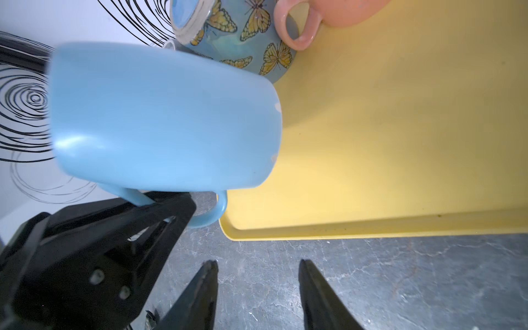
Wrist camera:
If the gripper pulled the light blue mug seen at 160,113 sideways toward itself, which way would the light blue mug seen at 160,113 slide, right or left, from the camera's view?
right
Sorting items by how far they are from the camera, farthest first, does the pink mug seen at 348,11 come after the light blue mug seen at 160,113?
no
Would moving the butterfly mug seen at 243,43 rightward in the camera view bring it horizontally closer to the pink mug seen at 348,11?
yes
To widen the gap between the butterfly mug seen at 243,43 and the light blue mug seen at 160,113 by moving only the butterfly mug seen at 243,43, should it be shoved right or left in the image?
right
Which border of the frame, right or left, lies furthest from the pink mug seen at 348,11?
left
